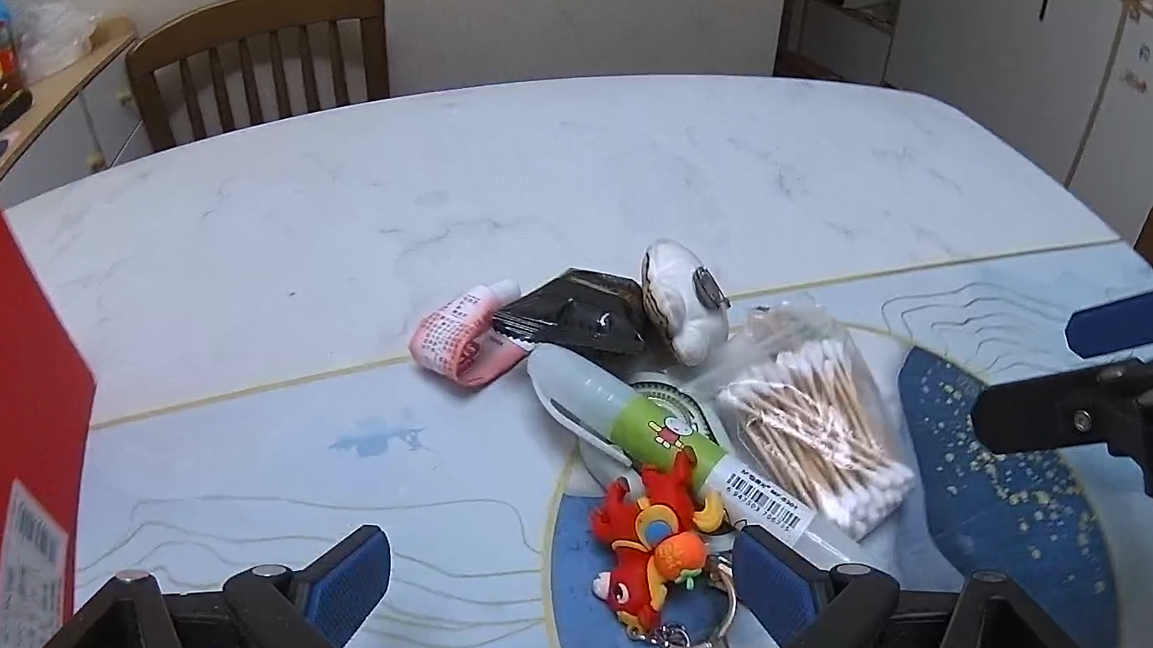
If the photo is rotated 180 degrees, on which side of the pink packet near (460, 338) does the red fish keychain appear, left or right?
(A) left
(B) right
A
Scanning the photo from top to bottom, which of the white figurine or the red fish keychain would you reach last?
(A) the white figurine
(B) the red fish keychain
B
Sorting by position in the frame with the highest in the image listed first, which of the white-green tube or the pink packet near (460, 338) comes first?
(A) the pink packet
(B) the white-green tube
A
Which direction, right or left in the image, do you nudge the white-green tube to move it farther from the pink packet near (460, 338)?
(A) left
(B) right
B
